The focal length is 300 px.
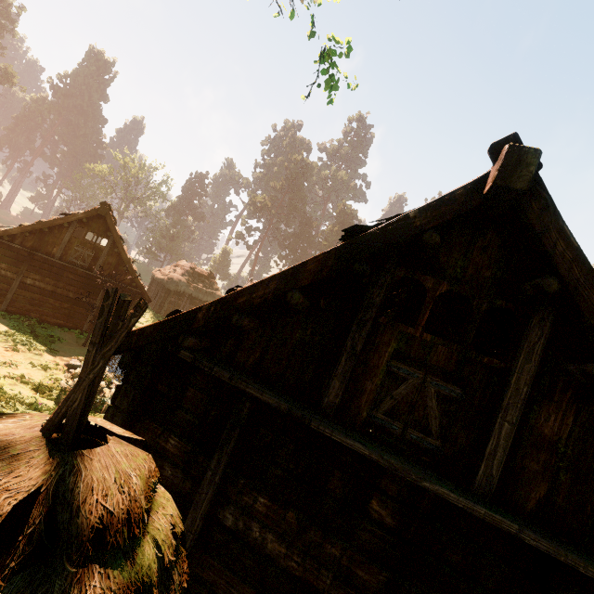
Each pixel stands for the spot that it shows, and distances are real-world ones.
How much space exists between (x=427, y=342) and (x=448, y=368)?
0.43 metres

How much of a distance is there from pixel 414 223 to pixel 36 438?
167 inches

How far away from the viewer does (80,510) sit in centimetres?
154

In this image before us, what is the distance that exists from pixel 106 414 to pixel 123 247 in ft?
57.3

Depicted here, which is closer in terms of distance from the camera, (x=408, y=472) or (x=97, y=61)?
(x=408, y=472)

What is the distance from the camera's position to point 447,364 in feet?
13.4

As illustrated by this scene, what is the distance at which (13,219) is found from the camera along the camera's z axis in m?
62.5

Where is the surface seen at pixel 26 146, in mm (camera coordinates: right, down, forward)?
(-60520, -33738, 66438)

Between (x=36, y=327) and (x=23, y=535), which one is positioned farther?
(x=36, y=327)

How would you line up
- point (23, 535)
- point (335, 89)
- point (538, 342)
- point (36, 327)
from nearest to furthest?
point (23, 535)
point (538, 342)
point (335, 89)
point (36, 327)

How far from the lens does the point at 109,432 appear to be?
4504mm

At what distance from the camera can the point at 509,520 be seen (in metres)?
3.24

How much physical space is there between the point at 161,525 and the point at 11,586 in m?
0.84

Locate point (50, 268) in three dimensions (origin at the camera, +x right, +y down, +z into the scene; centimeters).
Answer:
(-1460, -168, 1759)

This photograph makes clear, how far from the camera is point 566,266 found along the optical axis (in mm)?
3451

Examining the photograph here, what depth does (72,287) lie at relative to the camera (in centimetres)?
1827

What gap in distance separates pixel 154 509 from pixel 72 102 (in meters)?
94.5

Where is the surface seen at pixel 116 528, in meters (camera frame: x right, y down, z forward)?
(-0.99, 1.27, 1.63)

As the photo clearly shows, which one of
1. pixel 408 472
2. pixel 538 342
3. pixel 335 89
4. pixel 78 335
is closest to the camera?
pixel 408 472

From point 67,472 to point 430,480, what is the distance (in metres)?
3.56

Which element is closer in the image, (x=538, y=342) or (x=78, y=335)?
(x=538, y=342)

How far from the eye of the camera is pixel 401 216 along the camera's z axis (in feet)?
13.3

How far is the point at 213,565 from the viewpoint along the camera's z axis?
4008 mm
